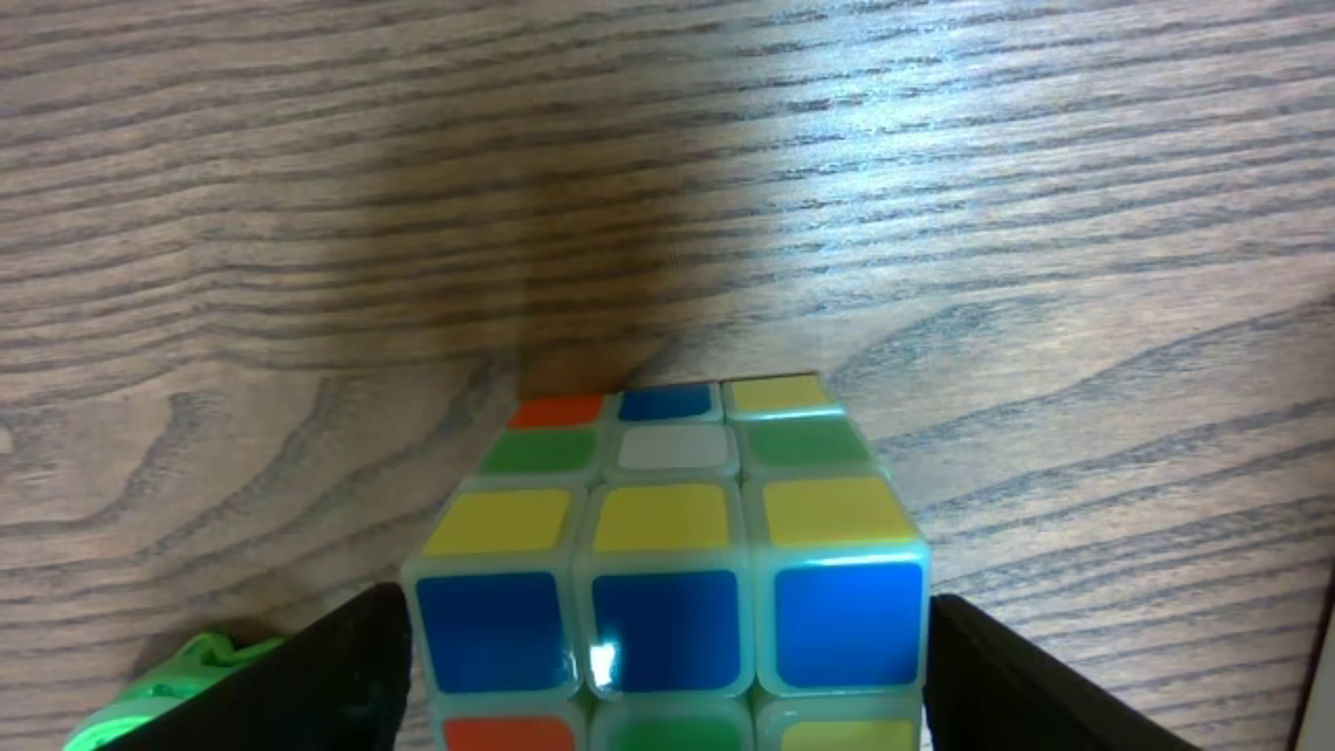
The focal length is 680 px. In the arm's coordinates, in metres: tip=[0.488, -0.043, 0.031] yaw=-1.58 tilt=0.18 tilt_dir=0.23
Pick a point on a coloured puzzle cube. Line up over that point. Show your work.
Coloured puzzle cube: at (668, 553)
Going straight down, the gripper lands at: (663, 616)
Error right in the picture ≈ 0.002 m
Error up in the picture ≈ 0.022 m
Picture right, in the arm's axes = (cos(yaw), sin(yaw)) = (cos(-1.58), sin(-1.58)) = (-0.009, -1.000)
Picture up, in the arm's axes = (-sin(yaw), cos(yaw)) = (1.000, -0.009)
Move = error right × picture right + error up × picture up = 0.002 × (-0.009, -1.000) + 0.022 × (1.000, -0.009) = (0.022, -0.002) m
Target = tip + move = (0.488, -0.043) + (0.022, -0.002) = (0.510, -0.045) m
Distance to move = √(0.022² + (-0.002)²) = 0.022 m
Already lined up (within 0.02 m)? 0.022 ≥ 0.02, so no
